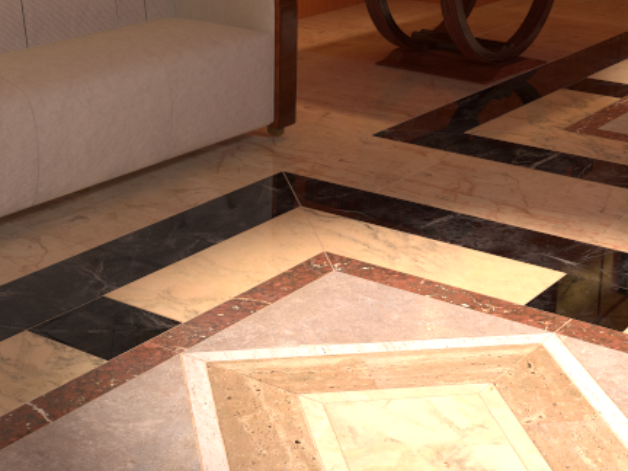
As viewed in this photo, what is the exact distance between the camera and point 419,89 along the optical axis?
4936 mm

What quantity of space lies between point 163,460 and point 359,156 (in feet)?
6.28

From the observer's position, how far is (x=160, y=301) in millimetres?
2992

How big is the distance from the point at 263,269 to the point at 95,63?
829 mm

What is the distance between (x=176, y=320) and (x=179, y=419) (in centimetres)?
45

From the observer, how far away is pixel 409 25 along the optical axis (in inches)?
241

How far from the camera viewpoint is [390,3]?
6672 mm

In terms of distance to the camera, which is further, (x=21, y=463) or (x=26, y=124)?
(x=26, y=124)

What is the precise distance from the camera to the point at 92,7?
3940mm

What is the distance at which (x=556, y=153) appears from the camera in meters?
4.18

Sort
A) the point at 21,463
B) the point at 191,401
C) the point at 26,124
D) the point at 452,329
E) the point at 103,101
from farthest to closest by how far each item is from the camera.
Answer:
the point at 103,101, the point at 26,124, the point at 452,329, the point at 191,401, the point at 21,463

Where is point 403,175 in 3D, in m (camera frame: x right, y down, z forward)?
(0.27, -0.18, 3.92)

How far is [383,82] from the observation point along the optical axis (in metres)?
5.03

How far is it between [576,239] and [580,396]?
0.90 m

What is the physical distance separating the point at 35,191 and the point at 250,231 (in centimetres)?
57

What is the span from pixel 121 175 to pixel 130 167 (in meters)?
0.03

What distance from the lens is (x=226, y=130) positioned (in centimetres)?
399

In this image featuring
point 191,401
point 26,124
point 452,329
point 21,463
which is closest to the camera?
point 21,463

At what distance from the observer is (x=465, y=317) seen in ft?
9.68

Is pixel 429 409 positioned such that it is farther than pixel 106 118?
No

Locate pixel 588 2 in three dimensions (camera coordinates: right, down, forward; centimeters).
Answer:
(147, -124, 682)

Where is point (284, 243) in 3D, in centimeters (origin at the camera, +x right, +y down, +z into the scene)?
(-8, 2, 336)
